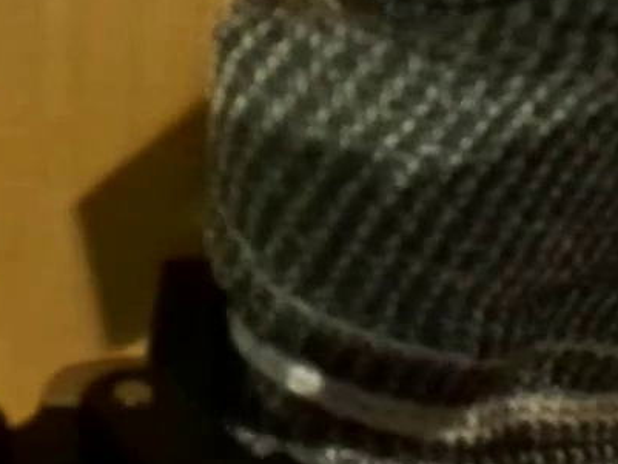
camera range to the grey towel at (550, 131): 0.14 meters
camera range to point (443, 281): 0.14 meters
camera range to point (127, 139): 0.15 meters
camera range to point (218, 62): 0.14 meters
